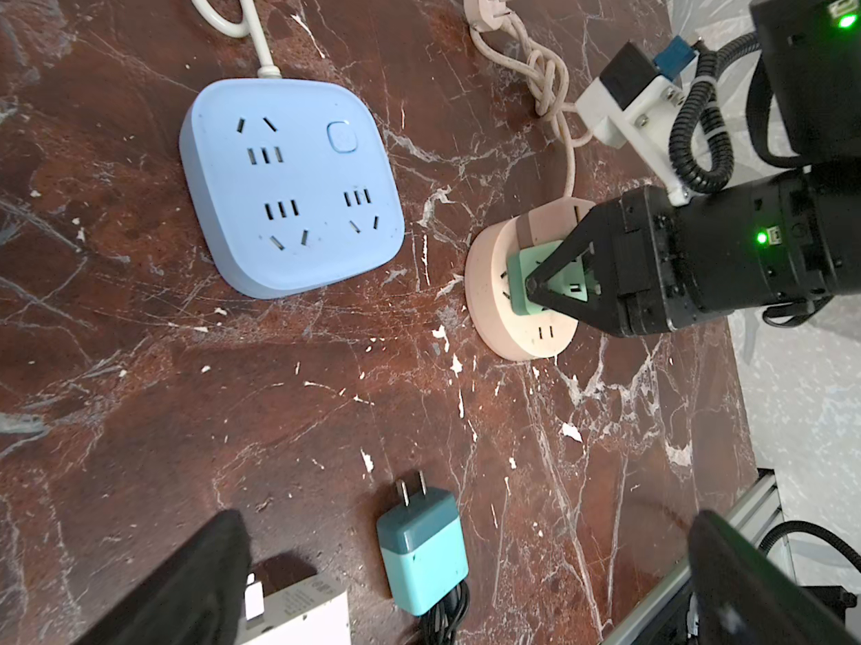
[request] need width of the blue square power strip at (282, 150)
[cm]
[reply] The blue square power strip at (282, 150) measures 10.1 cm across.
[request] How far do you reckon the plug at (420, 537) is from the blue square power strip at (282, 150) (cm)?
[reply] The distance separating the plug at (420, 537) and the blue square power strip at (282, 150) is roughly 19.8 cm.
